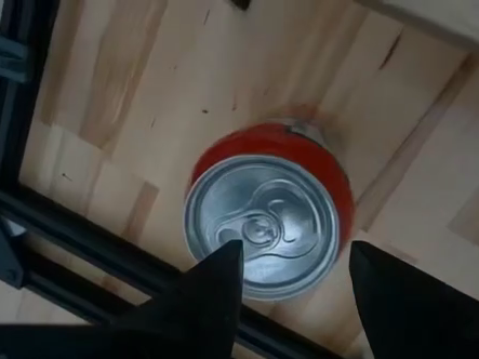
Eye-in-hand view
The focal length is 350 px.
Prompt: Sideways, where's the black frame rail at (82,234) compared to the fingertips, in cm? Reply in plain English.
Response: Compared with the fingertips, the black frame rail at (82,234) sits off to the side by 15 centimetres to the left.

Prompt: tcp to the black frame rail at (82,234) along the approach axis, how far
Use cm. Reply in plain English.
Response: Measured along the approach axis, the fingertips are short of the black frame rail at (82,234) by 15 centimetres.

Prompt: Estimate the gripper-frame move that brings the fingertips to the upright red can at (265,221). Use cm. Reply in plain English.
Response: To land the fingertips on the upright red can at (265,221), translate the gripper 1 centimetre to the left, 0 centimetres up and 2 centimetres forward.

